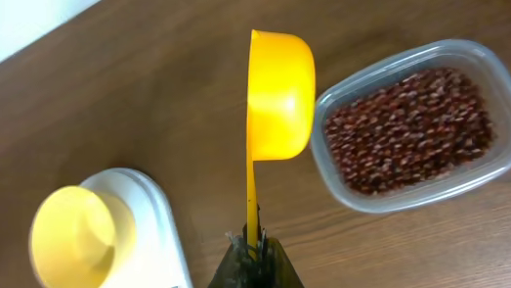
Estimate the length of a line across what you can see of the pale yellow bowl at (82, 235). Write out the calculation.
True size ≈ 12.1 cm
Opposite edges: (38, 280), (116, 197)
Apparent size = √((116 - 38)² + (280 - 197)²) = 114 px
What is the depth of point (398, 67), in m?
0.271
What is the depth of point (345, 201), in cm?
26.5
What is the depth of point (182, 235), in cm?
39.1
